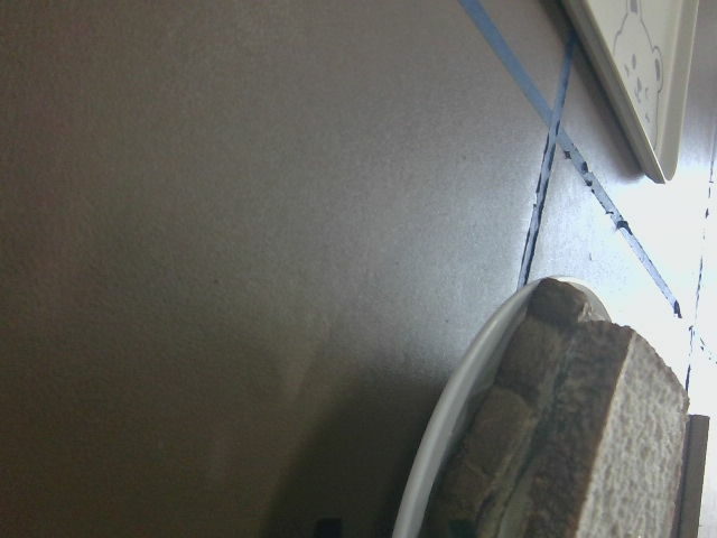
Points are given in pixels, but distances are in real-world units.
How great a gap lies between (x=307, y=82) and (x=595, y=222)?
9.18 inches

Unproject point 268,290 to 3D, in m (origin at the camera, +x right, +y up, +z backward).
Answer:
(-0.024, -0.005, -0.140)

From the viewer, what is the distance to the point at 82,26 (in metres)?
0.104

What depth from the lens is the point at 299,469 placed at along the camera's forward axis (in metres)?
0.150

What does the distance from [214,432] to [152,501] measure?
2.0cm

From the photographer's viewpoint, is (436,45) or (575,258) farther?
(575,258)

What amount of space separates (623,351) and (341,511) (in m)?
0.100

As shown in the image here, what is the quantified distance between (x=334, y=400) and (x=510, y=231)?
0.407 ft

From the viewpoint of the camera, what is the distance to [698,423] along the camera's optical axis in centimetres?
54.7

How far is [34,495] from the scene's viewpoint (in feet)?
0.329

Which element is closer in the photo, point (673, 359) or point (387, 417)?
point (387, 417)

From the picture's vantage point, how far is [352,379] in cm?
16.4

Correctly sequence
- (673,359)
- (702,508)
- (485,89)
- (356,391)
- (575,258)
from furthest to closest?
(702,508)
(673,359)
(575,258)
(485,89)
(356,391)

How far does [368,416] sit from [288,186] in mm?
79

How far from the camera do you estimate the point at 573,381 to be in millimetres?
161

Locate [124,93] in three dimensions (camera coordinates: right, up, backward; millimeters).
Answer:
(-50, 38, -110)

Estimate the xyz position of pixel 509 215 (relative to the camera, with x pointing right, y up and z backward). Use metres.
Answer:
(0.068, 0.026, -0.236)

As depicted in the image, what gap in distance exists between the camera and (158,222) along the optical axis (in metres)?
0.117

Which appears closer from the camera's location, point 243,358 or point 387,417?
point 243,358

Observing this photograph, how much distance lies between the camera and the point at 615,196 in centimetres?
34.2

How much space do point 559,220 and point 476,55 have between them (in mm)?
107

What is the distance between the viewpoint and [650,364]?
0.176 m

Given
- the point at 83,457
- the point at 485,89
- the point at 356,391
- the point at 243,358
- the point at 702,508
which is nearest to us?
the point at 83,457
